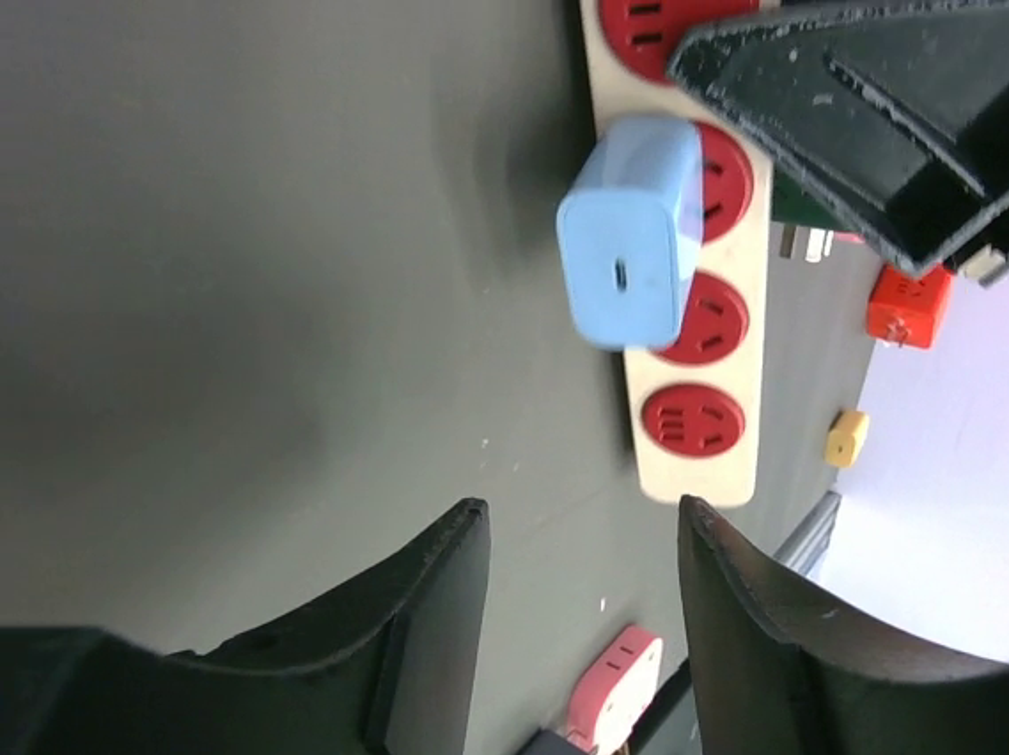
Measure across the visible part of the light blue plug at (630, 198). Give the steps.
Real size ≈ 5.8 cm
Opposite edges: (630, 116), (630, 348)
Size in the image = 348 - 116 = 232 px
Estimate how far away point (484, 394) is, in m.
0.196
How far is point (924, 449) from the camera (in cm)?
79.3
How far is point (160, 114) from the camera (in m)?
0.105
